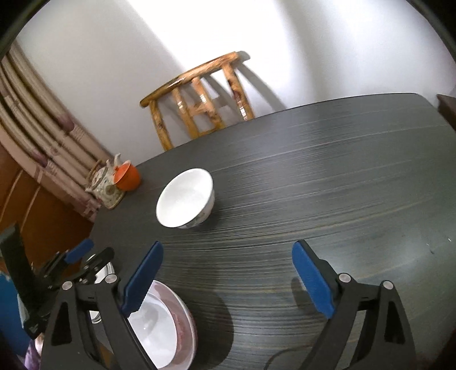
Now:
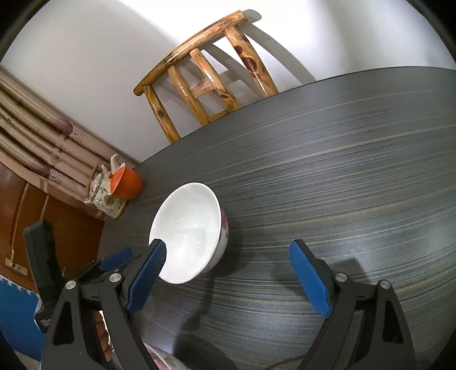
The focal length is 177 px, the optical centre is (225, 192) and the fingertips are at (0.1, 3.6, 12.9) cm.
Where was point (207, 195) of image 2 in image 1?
[205, 180]
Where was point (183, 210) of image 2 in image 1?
[183, 193]
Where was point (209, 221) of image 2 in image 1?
[203, 205]
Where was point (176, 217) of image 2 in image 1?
[176, 199]
